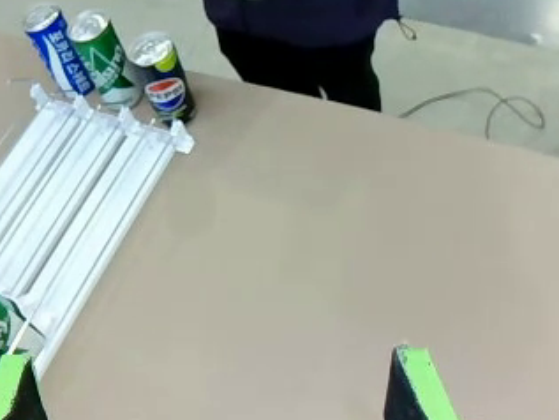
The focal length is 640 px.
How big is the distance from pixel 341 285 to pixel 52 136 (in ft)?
1.362

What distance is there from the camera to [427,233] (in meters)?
0.641

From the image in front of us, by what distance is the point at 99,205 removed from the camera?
715mm

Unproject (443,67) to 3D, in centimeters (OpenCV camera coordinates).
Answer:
(50.6, -42.6, 188.9)

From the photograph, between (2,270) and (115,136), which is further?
(115,136)

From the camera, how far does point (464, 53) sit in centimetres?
190.6

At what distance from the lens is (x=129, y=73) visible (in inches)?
29.76

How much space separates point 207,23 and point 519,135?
1087 millimetres

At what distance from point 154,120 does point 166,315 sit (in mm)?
248

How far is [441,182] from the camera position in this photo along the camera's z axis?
26.27 inches

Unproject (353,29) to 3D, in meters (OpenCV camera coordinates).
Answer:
(0.119, -0.282, 0.979)

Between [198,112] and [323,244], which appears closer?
[323,244]

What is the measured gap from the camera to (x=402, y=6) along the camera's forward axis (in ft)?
6.715

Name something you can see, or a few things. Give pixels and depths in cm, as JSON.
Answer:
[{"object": "table", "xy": [369, 253], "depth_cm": 64.0}]

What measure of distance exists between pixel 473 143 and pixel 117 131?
16.63 inches

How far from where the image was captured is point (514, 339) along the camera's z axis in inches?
22.48

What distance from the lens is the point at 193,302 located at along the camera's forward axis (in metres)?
0.642

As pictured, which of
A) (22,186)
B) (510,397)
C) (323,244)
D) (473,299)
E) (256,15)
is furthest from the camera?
(256,15)
